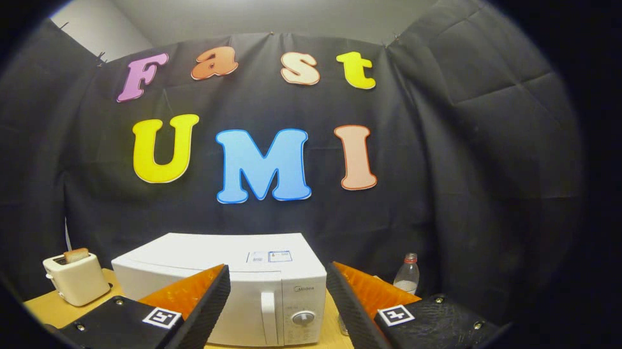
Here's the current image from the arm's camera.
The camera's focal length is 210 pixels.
Prompt: So which is further, the surface at 119,90 or the white microwave at 244,306?
Response: the surface at 119,90

Prompt: Does the surface at 222,43 fall at a range of less than 300mm from the camera? (yes/no)
Response: no

Prompt: Can you tell how far the surface at 110,120 is from the camera? A rough figure will do.
Response: 586mm

Prompt: what is distance of the surface at 221,176 to the camera
A rough figure will do.
Response: 699mm

Prompt: Check whether the distance from the camera to the surface at 366,220 exceeds 300mm. (yes/no)
Response: yes

Prompt: What's the straight distance from the surface at 119,90 over to the white microwave at 244,306? A rough figure will do.
Response: 1155mm

Prompt: At what distance from the camera does the surface at 153,151 appear? A rough figure will do.
Response: 643mm

